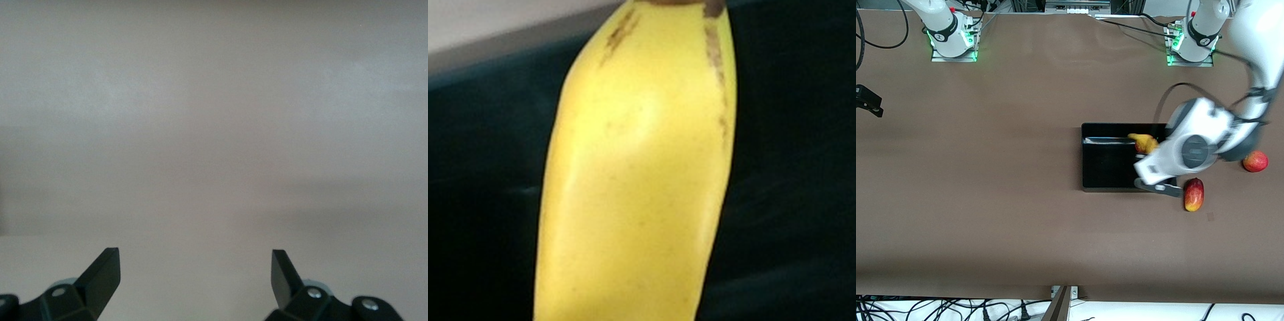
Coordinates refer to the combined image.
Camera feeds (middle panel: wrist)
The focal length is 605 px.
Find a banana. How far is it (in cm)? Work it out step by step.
Pixel: (629, 226)
Opposite edges: (540, 212), (712, 241)
Apparent size = √((712 - 540)² + (241 - 212)²) = 174 px
Physical size ≈ 3.3 cm
Depth = focal length · physical size / apparent size = 605 · 3.3 / 174 = 11.5 cm
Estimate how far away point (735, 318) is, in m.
0.327
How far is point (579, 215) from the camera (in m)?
0.109
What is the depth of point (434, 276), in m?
0.292
